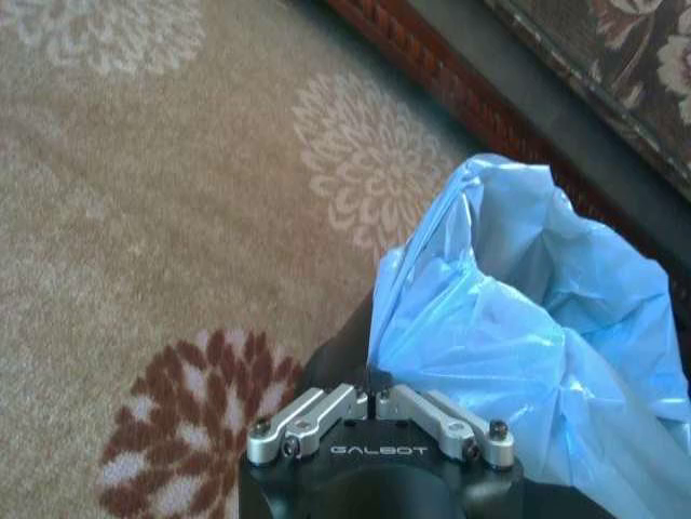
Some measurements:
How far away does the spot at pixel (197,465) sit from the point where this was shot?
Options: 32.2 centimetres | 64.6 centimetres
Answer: 32.2 centimetres
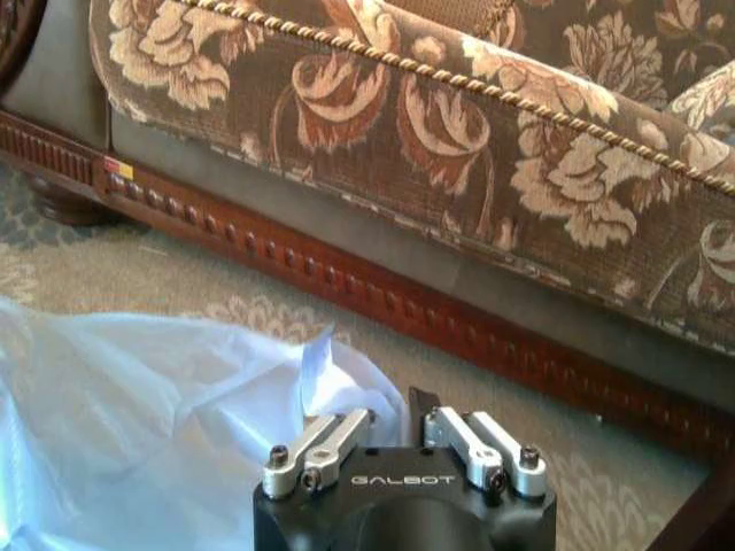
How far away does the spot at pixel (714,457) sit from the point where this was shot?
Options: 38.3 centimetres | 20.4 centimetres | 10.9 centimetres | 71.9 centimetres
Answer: 71.9 centimetres
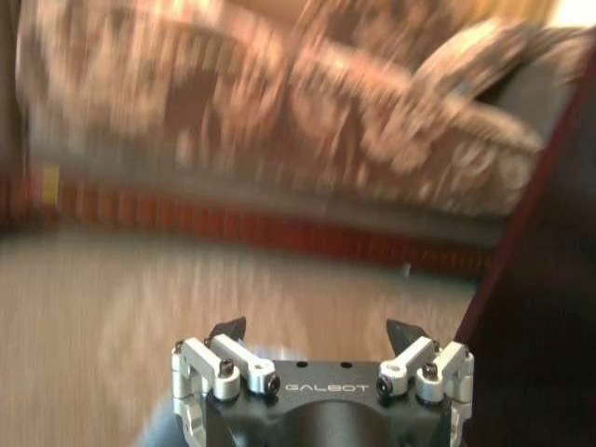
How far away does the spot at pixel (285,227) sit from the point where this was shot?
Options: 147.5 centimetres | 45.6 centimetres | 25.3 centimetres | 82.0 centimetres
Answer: 82.0 centimetres
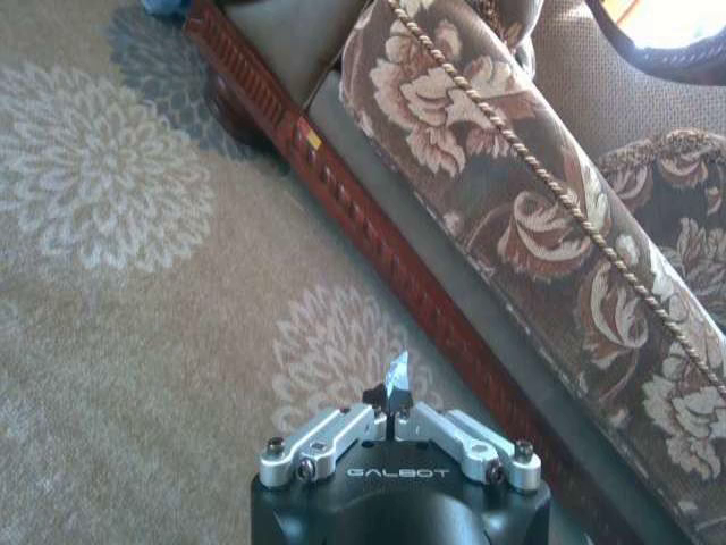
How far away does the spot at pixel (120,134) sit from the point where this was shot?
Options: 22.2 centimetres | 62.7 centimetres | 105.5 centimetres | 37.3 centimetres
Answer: 62.7 centimetres
